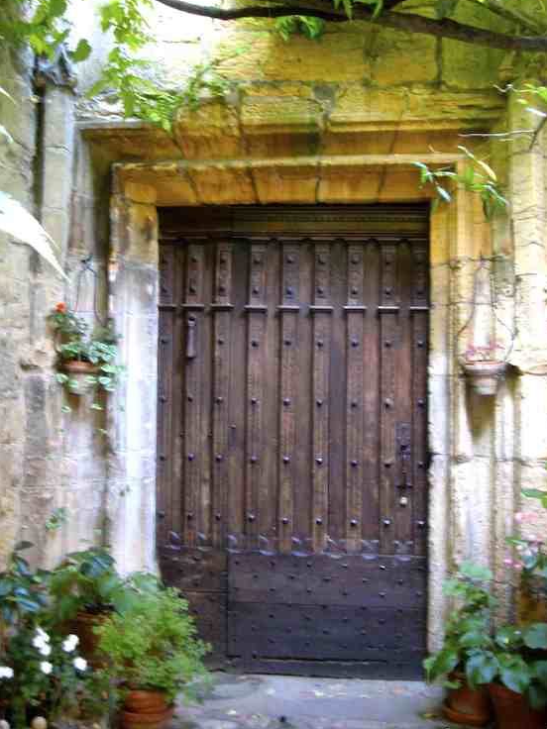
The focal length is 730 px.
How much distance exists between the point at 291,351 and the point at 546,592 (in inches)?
55.3

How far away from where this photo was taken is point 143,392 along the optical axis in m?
3.21

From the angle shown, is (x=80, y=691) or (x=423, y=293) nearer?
(x=80, y=691)

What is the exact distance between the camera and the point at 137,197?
3217 millimetres

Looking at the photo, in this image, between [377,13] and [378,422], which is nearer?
[377,13]

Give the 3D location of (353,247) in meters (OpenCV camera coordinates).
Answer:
(0.36, -0.53, 3.28)

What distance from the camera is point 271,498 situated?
3259 millimetres

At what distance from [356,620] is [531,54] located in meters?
2.43

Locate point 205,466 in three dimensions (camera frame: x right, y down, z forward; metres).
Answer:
(-0.30, 0.45, 3.29)

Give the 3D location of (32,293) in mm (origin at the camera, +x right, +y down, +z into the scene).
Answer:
(-951, -280, 2883)

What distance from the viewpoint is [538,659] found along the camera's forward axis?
2552 millimetres

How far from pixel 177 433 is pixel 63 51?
5.48 ft

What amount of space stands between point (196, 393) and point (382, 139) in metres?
1.36

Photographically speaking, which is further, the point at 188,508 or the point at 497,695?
the point at 188,508

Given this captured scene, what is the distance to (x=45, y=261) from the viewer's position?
2.93 meters

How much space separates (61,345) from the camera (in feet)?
9.72

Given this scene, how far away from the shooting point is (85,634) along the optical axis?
2733 millimetres

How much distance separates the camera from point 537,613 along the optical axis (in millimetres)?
2700

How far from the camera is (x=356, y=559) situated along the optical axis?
319 centimetres

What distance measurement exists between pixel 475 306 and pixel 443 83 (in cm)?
92

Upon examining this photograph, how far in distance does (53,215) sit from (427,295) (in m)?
1.62
